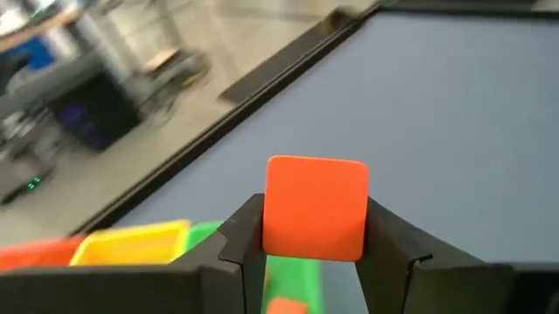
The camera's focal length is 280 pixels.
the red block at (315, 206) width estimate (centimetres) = 3.1
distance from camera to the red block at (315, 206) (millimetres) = 84
